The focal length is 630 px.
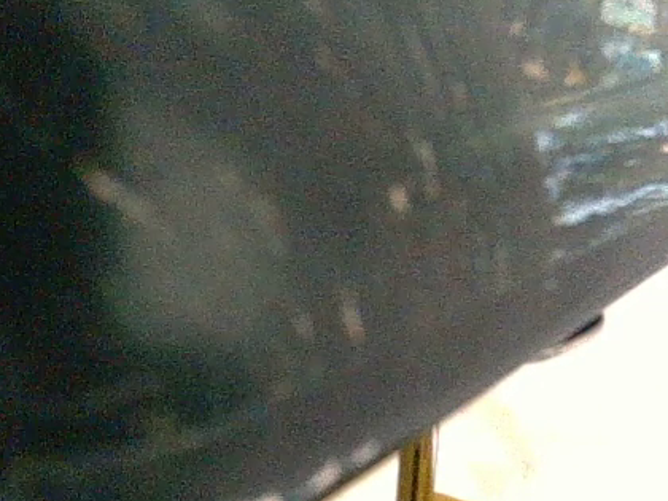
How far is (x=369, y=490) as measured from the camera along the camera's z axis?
0.500 ft

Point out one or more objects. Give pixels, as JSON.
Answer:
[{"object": "painted box", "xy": [209, 194]}]

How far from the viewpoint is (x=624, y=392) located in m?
0.289

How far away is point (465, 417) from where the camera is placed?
187 millimetres

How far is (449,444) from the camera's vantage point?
7.05 inches

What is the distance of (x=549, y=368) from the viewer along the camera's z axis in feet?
0.759

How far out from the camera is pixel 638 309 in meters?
0.308

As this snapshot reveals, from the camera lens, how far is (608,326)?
27.7cm
